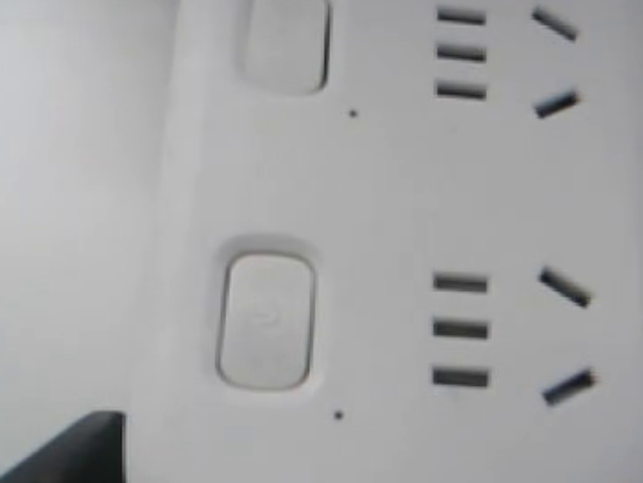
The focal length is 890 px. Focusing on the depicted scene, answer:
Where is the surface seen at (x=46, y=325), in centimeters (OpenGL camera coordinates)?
(-4.2, -1.3, -14.1)

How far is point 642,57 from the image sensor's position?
133mm

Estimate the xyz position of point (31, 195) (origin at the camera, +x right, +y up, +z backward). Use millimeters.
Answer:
(-46, 7, -148)

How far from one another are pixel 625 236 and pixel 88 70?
93 mm

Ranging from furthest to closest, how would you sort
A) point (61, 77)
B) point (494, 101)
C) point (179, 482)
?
1. point (61, 77)
2. point (494, 101)
3. point (179, 482)

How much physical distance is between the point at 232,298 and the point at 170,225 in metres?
0.013

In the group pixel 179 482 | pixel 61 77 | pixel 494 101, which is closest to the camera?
pixel 179 482

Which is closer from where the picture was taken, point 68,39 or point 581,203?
point 581,203

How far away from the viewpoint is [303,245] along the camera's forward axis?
0.118 m

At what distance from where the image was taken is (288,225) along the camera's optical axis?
0.390 feet

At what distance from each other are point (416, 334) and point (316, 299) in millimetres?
14

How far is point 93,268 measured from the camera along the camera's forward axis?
14.5cm

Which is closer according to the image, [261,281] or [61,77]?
[261,281]

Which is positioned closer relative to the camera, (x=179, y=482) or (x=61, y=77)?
(x=179, y=482)

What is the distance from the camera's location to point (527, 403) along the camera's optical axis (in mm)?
112

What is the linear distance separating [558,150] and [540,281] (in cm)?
2.0

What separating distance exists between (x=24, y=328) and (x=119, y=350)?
0.014 meters

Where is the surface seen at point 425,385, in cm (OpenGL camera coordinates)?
(1.3, -1.8, -11.2)

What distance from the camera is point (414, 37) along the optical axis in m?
0.130

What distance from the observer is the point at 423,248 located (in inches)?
4.68

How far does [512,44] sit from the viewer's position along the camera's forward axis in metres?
0.131

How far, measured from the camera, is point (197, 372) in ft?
0.366

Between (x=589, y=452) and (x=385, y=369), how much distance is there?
28 mm
